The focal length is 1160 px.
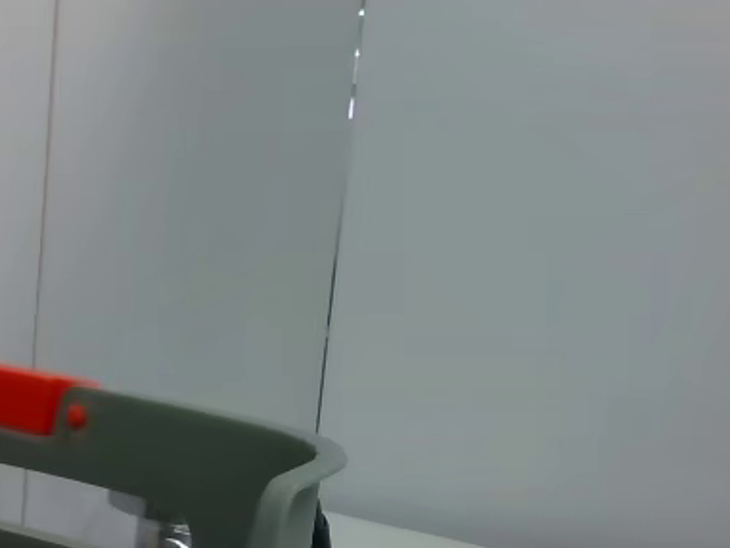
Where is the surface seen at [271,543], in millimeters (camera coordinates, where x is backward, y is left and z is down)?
(-311, 25, 73)

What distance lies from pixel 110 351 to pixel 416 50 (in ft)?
1.315

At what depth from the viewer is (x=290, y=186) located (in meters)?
0.915

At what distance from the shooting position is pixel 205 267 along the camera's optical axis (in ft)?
2.663

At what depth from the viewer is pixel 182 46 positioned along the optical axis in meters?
0.753

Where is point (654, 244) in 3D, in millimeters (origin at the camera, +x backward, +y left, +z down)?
(-927, -221, -22)

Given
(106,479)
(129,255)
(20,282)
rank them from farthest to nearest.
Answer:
(129,255) → (20,282) → (106,479)

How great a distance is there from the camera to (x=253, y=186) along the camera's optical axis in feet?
2.824

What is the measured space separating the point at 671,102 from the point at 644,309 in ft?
0.517

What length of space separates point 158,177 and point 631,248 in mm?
389

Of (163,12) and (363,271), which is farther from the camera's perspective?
(363,271)

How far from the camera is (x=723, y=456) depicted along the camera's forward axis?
36.07 inches

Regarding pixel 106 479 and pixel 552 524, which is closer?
pixel 106 479

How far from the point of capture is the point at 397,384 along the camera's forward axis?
3.217ft

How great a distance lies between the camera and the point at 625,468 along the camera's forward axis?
3.064ft

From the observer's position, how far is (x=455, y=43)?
96.5 cm

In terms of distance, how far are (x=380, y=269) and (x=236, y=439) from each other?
587 mm

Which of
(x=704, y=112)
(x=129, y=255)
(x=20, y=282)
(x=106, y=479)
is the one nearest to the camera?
(x=106, y=479)

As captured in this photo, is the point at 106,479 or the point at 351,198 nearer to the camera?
the point at 106,479

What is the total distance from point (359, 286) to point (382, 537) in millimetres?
211

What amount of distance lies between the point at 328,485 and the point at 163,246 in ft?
1.077

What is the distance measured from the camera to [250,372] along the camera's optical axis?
0.887 metres

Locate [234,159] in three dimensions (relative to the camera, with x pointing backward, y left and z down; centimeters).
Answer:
(-83.2, 9.3, -8.1)
